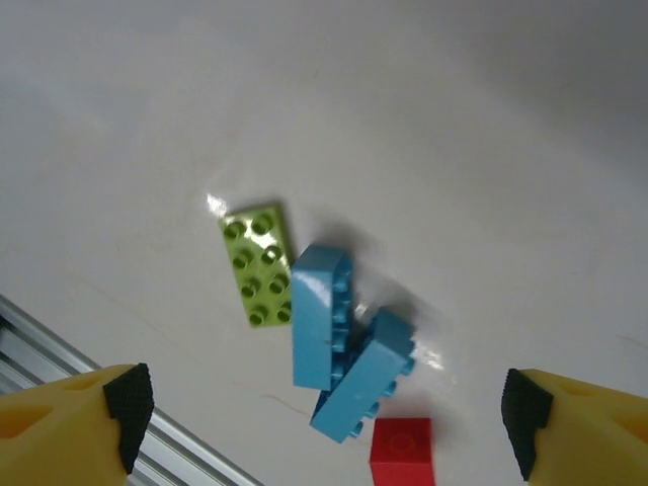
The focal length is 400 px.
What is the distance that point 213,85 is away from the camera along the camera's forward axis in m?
0.192

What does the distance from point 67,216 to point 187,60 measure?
0.397 feet

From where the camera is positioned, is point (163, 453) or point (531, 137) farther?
point (163, 453)

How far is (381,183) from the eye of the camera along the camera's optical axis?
0.617 ft

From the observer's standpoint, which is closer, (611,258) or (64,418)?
(64,418)

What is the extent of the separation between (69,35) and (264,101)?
109 millimetres

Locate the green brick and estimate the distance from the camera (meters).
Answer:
(259,265), 0.205 meters

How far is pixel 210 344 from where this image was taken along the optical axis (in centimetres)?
24.0

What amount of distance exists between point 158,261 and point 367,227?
123 millimetres

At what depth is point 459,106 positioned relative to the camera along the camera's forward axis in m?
0.171

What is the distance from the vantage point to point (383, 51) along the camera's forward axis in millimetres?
171

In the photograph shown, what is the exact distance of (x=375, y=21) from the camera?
0.168 metres

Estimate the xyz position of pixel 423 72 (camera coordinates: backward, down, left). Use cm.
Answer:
(-17.0, -7.3, -4.4)

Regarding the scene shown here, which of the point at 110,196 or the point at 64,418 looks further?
the point at 110,196

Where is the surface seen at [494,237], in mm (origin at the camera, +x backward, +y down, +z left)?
(-184, -3, -80)

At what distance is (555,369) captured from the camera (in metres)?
0.196

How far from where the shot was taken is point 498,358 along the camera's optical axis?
20.1cm

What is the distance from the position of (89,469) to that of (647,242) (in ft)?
0.695
